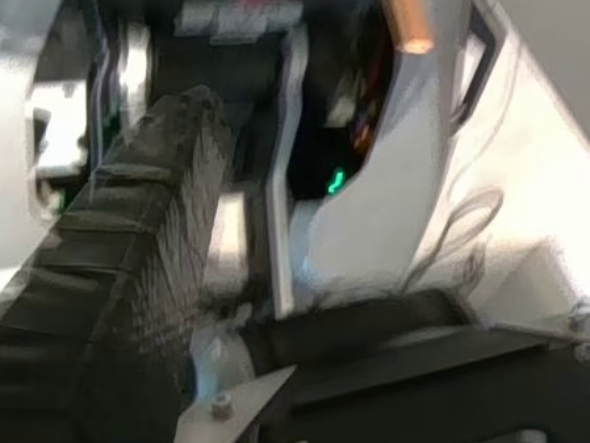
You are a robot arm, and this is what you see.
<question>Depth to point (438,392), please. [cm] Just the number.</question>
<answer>44.1</answer>
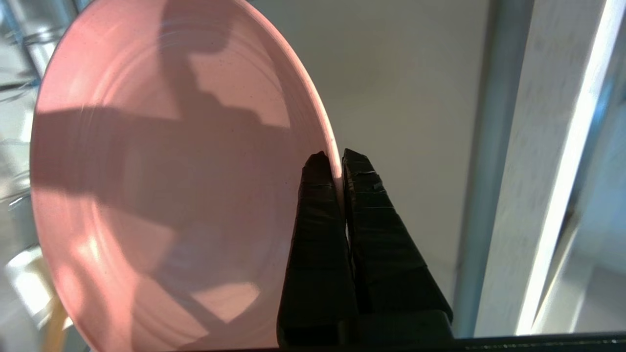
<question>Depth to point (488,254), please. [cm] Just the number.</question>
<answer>32.3</answer>
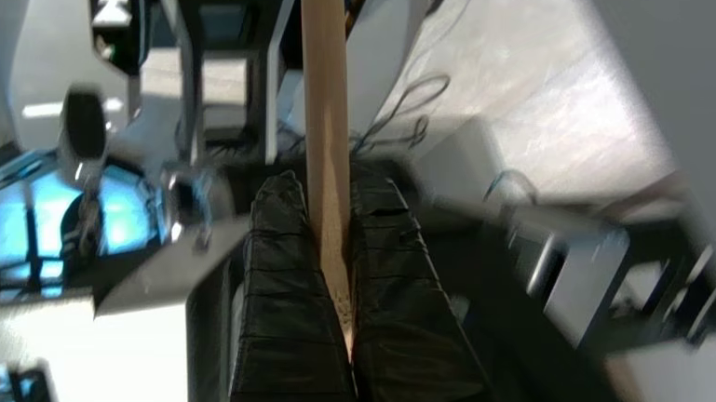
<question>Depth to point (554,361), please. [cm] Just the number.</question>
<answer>32.1</answer>
